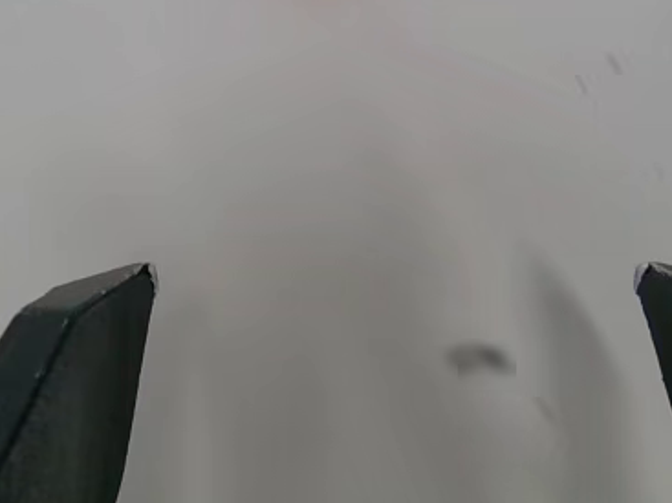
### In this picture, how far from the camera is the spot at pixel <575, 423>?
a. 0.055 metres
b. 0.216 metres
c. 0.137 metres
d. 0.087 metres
c

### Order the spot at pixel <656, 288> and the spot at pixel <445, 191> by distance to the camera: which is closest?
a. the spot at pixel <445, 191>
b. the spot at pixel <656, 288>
b

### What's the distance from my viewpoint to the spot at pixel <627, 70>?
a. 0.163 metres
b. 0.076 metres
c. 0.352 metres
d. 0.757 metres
a

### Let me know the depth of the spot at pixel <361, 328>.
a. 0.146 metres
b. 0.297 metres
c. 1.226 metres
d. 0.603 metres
a

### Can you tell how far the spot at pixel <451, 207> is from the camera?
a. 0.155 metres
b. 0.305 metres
a

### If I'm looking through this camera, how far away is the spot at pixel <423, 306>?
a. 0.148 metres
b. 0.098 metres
a

